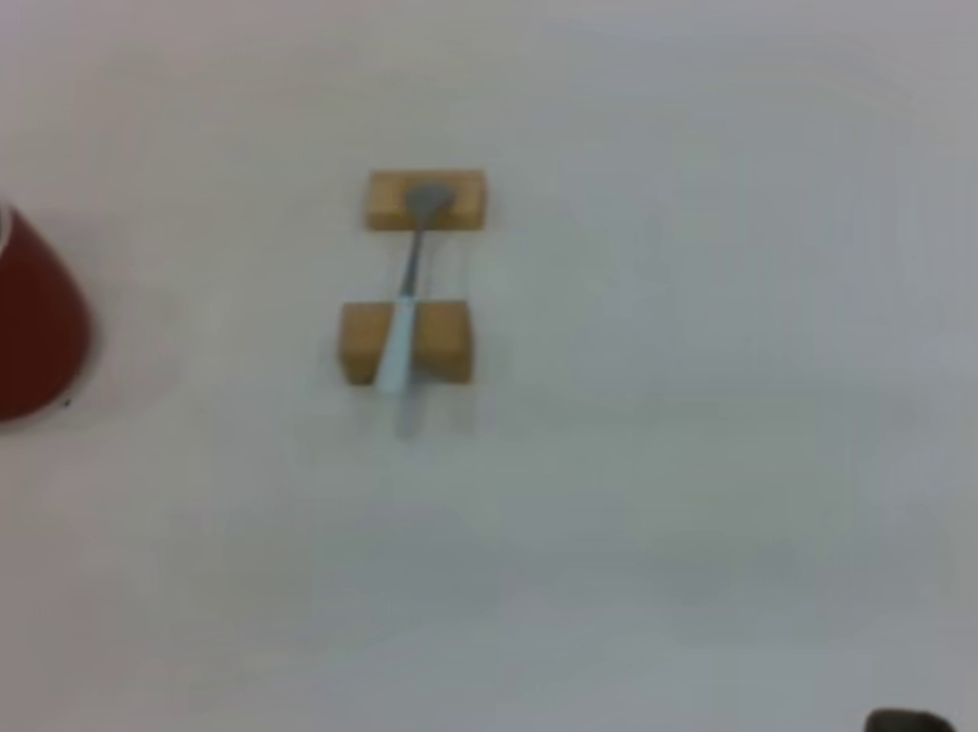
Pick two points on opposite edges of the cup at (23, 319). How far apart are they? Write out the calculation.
True size ≈ 9.5 cm
Endpoints: (23, 216), (23, 415)
Size in pixels = 415 − 216 = 199 px
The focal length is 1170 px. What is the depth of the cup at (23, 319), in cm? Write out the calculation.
Distance from the camera = focal length × true size ÷ size in pixels = 1170 × 9.5 ÷ 199 = 55.9 cm
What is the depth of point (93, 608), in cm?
52.2
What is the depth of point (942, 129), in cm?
64.6
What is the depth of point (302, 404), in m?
0.571
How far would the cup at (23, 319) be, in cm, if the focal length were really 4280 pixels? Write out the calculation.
Distance from the camera = focal length × true size ÷ size in pixels = 4280 × 9.5 ÷ 199 = 204.3 cm
